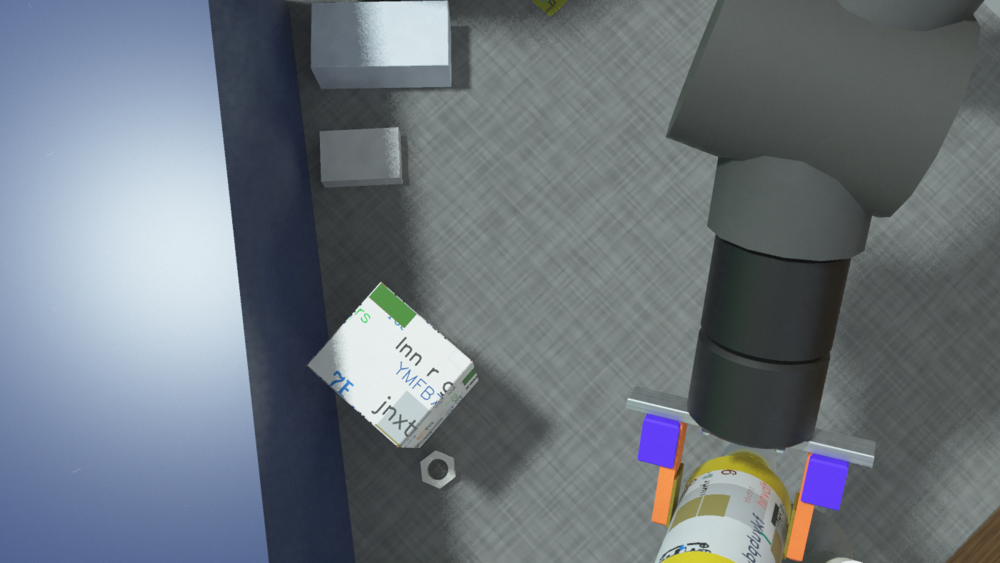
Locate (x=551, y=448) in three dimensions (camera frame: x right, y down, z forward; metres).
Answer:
(0.041, 0.132, 0.876)

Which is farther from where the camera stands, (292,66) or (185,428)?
(292,66)

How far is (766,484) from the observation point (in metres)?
0.555

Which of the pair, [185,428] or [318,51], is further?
[318,51]

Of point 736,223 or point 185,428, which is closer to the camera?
point 736,223

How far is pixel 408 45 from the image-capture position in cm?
87.1

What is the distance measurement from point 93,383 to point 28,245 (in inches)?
3.23

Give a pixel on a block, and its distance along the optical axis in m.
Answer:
(381, 44), 0.871 m

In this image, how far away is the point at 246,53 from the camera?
0.699 metres

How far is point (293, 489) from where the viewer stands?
0.654 meters

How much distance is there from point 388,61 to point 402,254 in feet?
0.505

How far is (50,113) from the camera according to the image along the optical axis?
59.6 cm

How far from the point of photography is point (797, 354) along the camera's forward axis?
0.486 metres

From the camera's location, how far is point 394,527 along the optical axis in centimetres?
86.7

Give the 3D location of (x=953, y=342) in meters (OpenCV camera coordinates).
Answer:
(0.364, 0.049, 0.889)

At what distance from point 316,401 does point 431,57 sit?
0.285m

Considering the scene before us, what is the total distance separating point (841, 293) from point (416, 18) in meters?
0.490

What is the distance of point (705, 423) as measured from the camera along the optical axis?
0.513 meters

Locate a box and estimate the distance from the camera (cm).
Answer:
(395, 369), 69.6 cm
